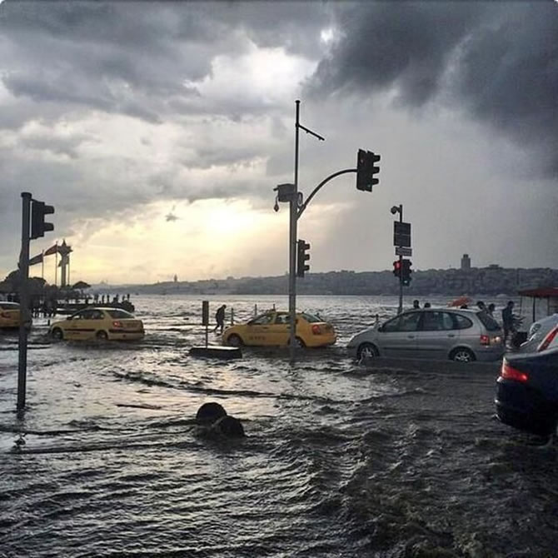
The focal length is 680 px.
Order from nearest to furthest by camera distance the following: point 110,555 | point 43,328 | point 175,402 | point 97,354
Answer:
point 110,555 → point 175,402 → point 97,354 → point 43,328

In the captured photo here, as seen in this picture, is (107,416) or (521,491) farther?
(107,416)

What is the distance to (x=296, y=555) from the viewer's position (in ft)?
15.8

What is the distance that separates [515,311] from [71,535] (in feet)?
152

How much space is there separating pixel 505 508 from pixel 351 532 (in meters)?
1.51

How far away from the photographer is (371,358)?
1741 cm

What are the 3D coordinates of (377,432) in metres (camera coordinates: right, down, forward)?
(1.35, 2.10, 9.24)

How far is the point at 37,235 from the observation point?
1053cm

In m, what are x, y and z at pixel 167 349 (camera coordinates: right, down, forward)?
(-3.96, 2.50, 24.03)

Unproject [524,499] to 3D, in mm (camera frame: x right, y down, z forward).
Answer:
(2246, 2017, 6184)

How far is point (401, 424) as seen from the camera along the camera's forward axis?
9.96 m

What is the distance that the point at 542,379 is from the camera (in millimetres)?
7527

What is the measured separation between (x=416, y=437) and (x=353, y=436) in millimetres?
829

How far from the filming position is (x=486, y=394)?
1271 centimetres

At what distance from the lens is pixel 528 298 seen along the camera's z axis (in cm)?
2934

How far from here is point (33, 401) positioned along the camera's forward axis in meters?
11.9

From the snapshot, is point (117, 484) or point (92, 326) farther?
point (92, 326)

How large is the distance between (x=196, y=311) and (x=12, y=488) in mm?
72981

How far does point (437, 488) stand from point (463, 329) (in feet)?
34.6

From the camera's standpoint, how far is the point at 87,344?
83.2ft

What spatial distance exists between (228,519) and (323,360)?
14.1 meters

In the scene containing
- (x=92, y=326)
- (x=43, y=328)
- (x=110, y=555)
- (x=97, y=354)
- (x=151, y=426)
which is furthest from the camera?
(x=43, y=328)

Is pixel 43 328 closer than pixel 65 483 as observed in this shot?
No
